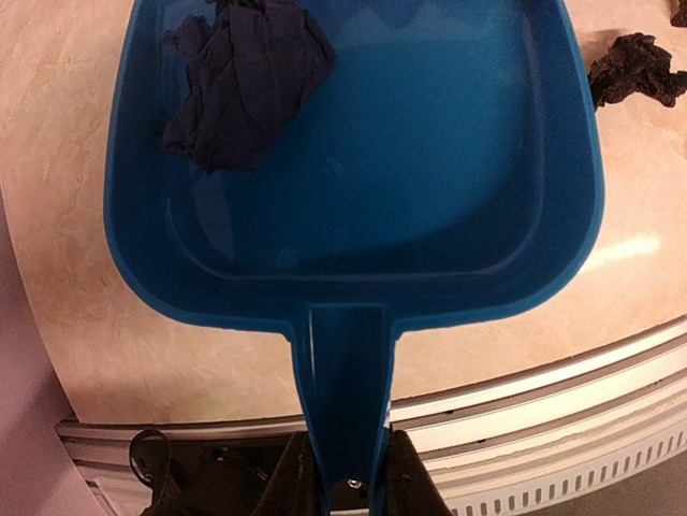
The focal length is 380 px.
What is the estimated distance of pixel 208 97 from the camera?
0.246ft

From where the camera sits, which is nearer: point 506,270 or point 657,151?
point 506,270

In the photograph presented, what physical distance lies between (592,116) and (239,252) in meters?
0.093

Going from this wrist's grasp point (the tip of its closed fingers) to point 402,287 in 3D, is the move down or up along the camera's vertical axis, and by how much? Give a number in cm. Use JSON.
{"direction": "up", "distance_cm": 4.4}

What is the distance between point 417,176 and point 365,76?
30mm

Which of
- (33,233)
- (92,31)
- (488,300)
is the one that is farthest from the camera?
(33,233)

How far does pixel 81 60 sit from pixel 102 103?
0.157 feet

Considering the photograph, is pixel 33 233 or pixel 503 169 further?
pixel 33 233

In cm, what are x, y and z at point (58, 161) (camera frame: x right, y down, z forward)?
(-21.6, -7.3, 22.4)

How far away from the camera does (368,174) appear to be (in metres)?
0.093

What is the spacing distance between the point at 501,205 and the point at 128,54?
0.358 feet

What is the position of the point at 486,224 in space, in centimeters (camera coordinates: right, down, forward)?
(3.6, -0.9, 9.0)

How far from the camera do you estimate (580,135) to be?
0.236ft

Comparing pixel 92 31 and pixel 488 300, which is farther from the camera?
pixel 92 31

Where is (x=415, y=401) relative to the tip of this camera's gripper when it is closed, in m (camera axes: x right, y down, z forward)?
(0.042, 0.036, 0.124)

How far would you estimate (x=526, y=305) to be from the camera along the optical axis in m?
0.070

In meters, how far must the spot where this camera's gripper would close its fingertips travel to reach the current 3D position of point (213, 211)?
0.073

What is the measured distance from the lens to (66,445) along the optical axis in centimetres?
28.7

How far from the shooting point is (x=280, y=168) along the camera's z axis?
0.095 m

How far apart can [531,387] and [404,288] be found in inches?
6.83

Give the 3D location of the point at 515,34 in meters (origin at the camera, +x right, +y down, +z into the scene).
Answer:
(0.049, -0.064, 0.088)

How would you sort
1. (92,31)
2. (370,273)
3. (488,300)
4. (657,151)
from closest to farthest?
(488,300), (370,273), (657,151), (92,31)

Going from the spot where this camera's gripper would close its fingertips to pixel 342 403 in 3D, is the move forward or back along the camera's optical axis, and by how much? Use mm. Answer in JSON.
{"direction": "back", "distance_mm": 18}

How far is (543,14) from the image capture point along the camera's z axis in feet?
0.265

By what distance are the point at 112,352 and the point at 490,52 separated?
299 mm

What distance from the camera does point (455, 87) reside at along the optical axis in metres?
0.091

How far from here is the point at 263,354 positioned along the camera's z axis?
8.93 inches
